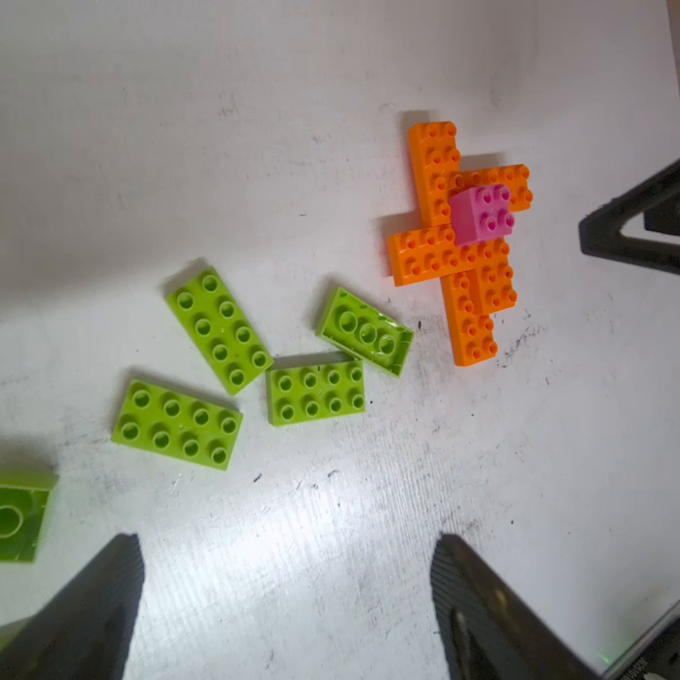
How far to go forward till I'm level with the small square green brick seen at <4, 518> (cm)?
5.3 cm
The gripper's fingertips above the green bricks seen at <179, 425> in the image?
No
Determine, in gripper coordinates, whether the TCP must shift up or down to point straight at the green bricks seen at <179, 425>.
Down
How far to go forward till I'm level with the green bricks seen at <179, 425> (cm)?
9.9 cm
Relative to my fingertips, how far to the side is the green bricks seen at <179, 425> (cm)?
5.8 cm left
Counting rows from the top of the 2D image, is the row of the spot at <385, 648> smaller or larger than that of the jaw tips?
Larger
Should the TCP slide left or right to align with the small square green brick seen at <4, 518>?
Left
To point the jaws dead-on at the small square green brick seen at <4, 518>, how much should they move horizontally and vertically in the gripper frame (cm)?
12.5 cm left, then 5.3 cm down
